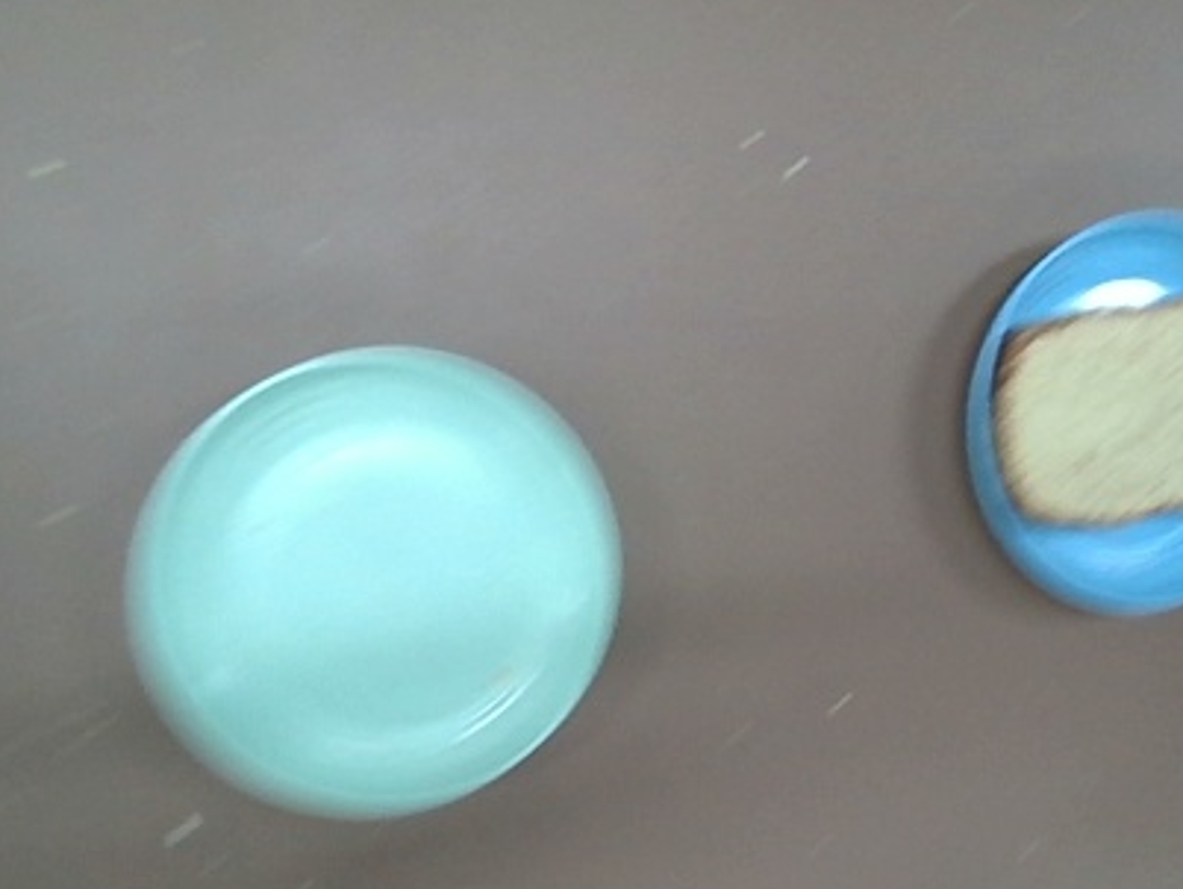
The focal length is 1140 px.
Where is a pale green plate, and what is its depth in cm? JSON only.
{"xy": [375, 557], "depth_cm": 50.8}
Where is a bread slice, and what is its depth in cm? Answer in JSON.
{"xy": [1113, 401], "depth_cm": 57.5}
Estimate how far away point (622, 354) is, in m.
0.532
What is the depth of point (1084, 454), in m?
0.574
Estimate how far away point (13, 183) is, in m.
0.462
